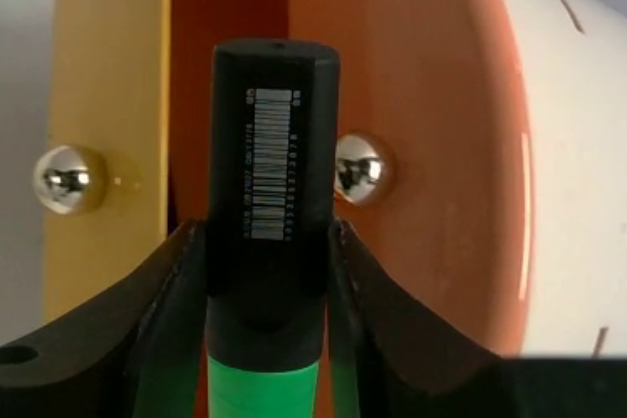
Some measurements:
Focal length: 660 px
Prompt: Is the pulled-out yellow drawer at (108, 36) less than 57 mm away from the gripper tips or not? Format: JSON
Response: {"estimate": false}

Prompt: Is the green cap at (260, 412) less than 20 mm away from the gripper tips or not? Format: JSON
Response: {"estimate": false}

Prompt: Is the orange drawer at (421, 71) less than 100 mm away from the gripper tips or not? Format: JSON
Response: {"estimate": true}

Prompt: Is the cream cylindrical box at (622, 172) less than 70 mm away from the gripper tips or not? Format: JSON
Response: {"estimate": false}

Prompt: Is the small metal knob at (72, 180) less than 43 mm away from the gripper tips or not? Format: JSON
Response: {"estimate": false}

